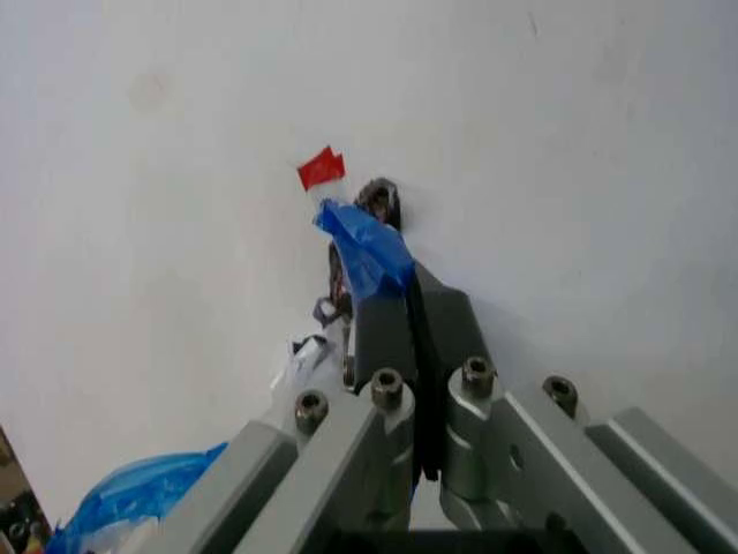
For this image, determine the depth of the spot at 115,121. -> Maybe 0.530 meters.
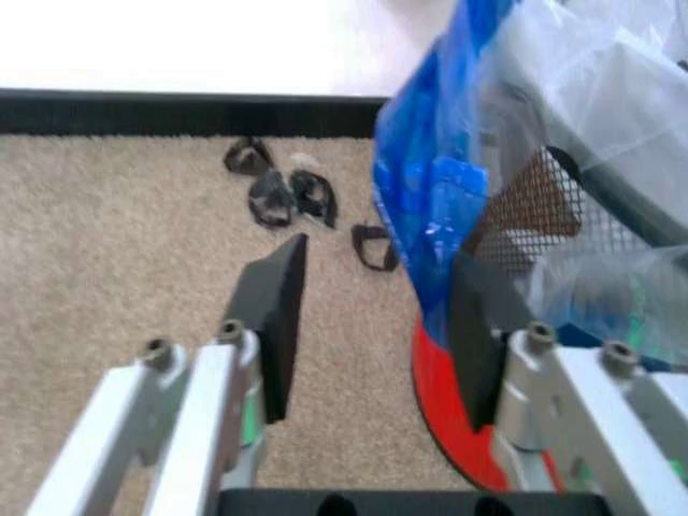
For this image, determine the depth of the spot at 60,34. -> Maybe 0.377 meters.
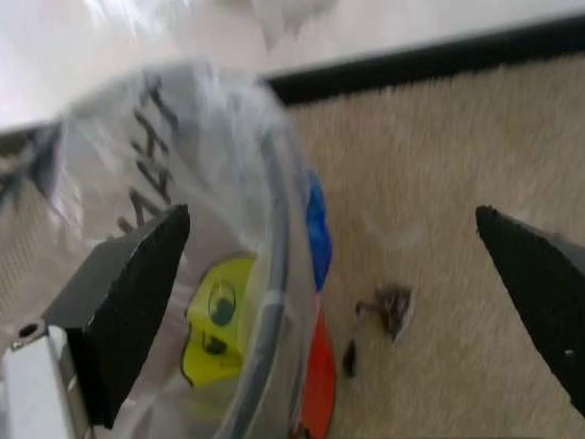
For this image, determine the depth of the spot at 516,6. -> Maybe 0.400 meters.
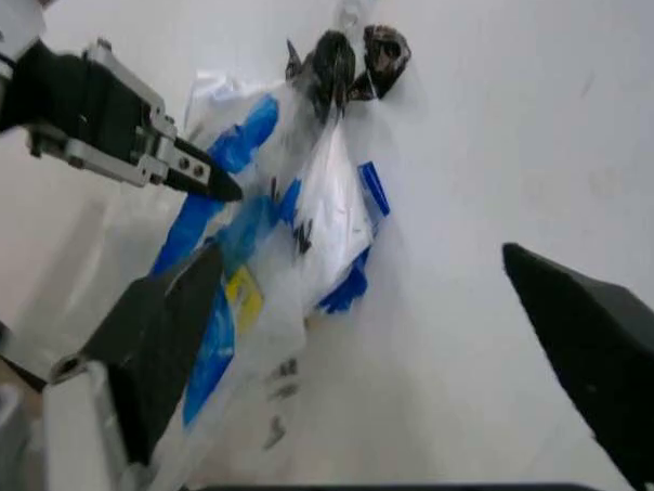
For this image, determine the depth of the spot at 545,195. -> Maybe 0.394 meters.
